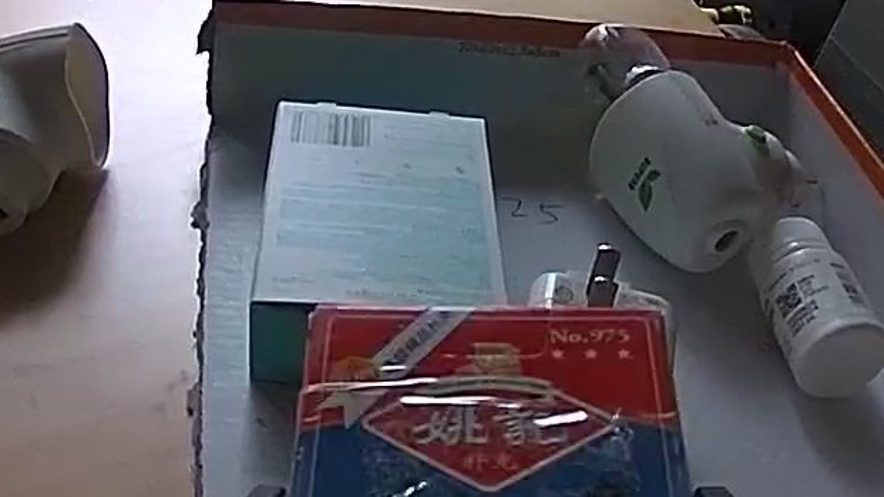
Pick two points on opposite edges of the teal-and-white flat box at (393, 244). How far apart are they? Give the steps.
Real span ≈ 6.7 cm
Edges: (259, 242), (500, 247)
Apparent span = sqrt((500 - 259)^2 + (247 - 242)^2) = 241 px
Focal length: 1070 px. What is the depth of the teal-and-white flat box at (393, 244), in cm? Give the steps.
Depth = focal length * real span / apparent span = 1070 * 6.7 / 241 = 29.7 cm
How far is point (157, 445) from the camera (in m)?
0.26
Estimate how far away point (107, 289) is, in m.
0.30
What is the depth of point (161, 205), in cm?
33.8
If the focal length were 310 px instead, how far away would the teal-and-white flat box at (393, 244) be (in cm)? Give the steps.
Depth = focal length * real span / apparent span = 310 * 6.7 / 241 = 8.6 cm
